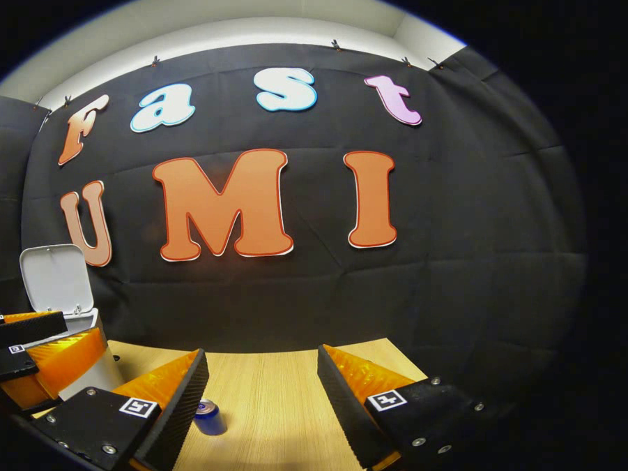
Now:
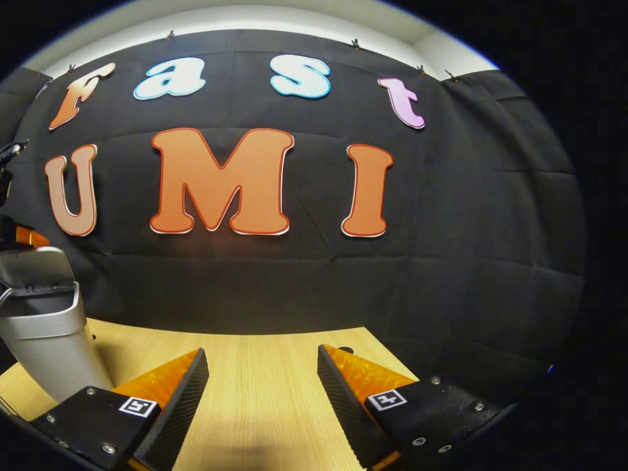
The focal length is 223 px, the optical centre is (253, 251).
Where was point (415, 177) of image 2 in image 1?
[420, 177]
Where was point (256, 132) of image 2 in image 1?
[249, 154]
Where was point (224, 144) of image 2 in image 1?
[219, 170]
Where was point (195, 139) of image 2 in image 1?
[192, 168]
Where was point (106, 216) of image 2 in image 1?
[120, 247]
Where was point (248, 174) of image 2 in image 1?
[246, 197]
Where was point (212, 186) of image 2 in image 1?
[214, 213]
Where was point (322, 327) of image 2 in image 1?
[342, 341]
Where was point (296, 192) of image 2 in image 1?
[297, 210]
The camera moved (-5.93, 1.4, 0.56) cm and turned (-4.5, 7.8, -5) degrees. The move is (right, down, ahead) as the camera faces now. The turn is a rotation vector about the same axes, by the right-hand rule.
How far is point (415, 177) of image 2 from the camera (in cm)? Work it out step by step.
In image 1: (420, 177)
Lens distortion: too large to triangulate
Estimated depth ≈ 51.7 cm
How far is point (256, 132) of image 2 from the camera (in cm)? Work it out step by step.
In image 1: (249, 154)
Lens distortion: too large to triangulate
Estimated depth ≈ 47.9 cm
